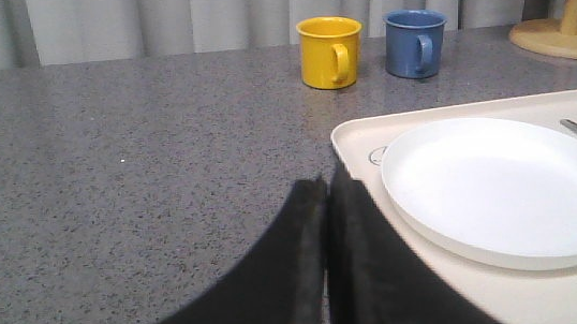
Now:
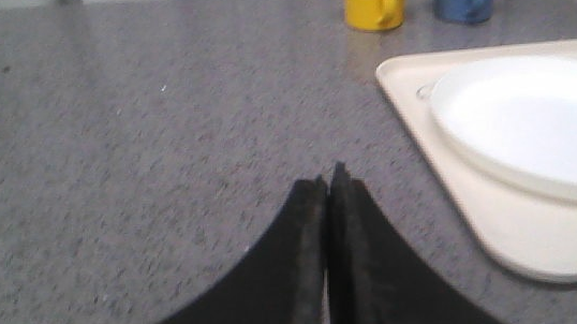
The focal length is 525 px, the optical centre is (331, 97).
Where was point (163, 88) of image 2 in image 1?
[123, 159]
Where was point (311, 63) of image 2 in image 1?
[269, 127]
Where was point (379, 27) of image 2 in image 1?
[334, 85]
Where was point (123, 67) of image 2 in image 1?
[82, 137]
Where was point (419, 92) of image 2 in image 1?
[371, 157]
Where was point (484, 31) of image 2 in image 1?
[432, 87]
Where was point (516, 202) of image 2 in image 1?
[459, 272]
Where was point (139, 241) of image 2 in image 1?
out of view
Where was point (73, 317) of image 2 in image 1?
out of view
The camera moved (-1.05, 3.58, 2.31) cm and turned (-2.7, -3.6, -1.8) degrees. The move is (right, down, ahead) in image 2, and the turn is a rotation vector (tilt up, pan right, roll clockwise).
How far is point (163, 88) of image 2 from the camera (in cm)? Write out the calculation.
In image 1: (123, 159)
Lens distortion: small
With the camera's turn undone = (123, 159) rotated by (2.7, 3.6, 1.8) degrees = (160, 127)
Shift in y = 127 − 88 = 39 px
Pixels from centre = 127 − 97 = 30 px
Depth = (focal length × move down − pixels from centre × move ahead) / shift = (525 × 3.58 − 30 × 2.31) / 39 = (1879.5 − 69.3) / 39 = 1810.2 / 39 = 46.4 cm
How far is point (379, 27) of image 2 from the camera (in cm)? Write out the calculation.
In image 1: (334, 85)
Lens distortion: small
With the camera's turn undone = (334, 85) rotated by (2.7, 3.6, 1.8) degrees = (368, 61)
Shift in y = 61 − 27 = 34 px
Pixels from centre = 61 − 97 = -36 px
Depth = (focal length × move down − pixels from centre × move ahead) / shift = (525 × 3.58 − (-36) × 2.31) / 34 = (1879.5 − (-83.16)) / 34 = 1962.66 / 34 = 57.7 cm
